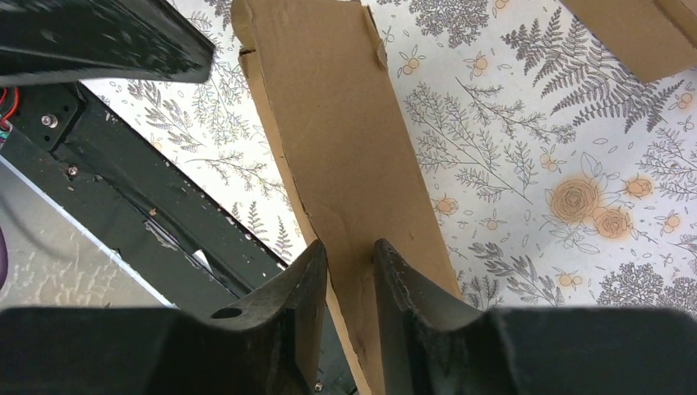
If you were moving the floral cloth @ x=555, y=144 instead, would you move it left or right, as the camera sees it, to put it dead centre?
Options: left | right
left
If you push the floral cloth @ x=555, y=144 toward the centre of the photo, on which side of it are you, right or left?
Options: left | right
right
